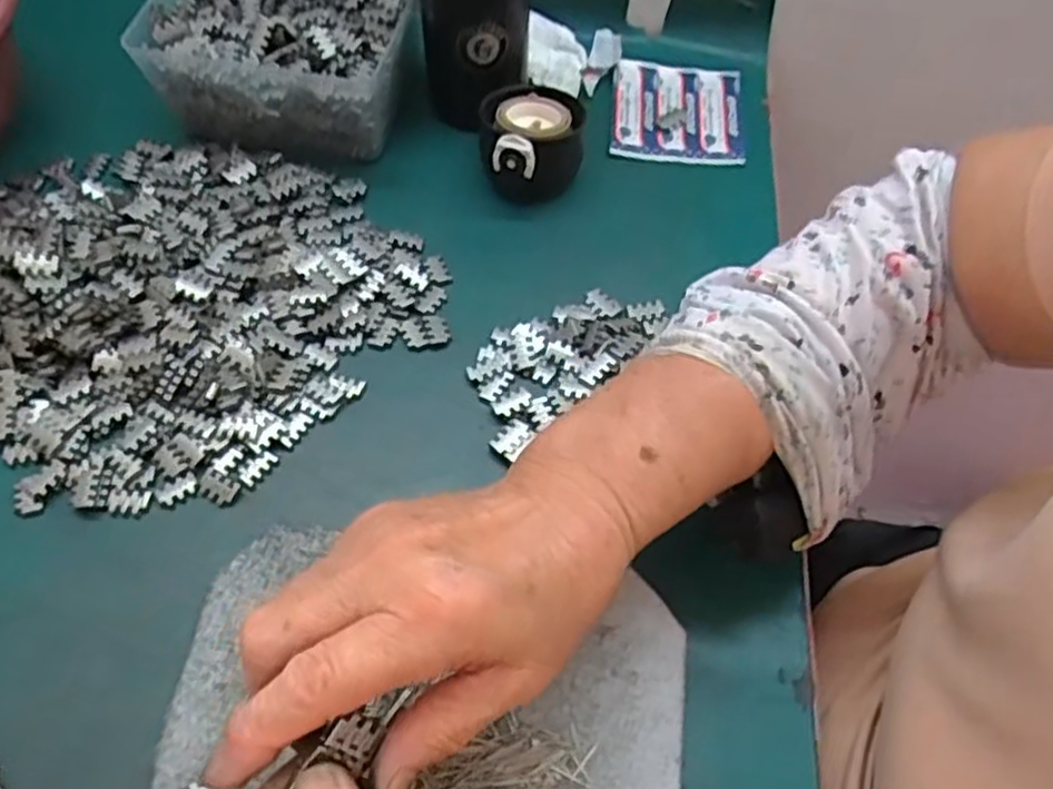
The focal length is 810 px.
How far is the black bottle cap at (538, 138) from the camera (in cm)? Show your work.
Edges: (528, 85), (528, 206)
Physical span ≈ 7.2 cm
Span in the image = 206 - 85 = 121 px
Depth = focal length × physical span / span in the image = 810 × 7.2 / 121 = 48.2 cm
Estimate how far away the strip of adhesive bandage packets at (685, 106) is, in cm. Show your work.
Edges: (612, 112), (740, 112)
Physical span ≈ 8.4 cm
Span in the image = 740 - 612 = 128 px
Depth = focal length × physical span / span in the image = 810 × 8.4 / 128 = 53.2 cm
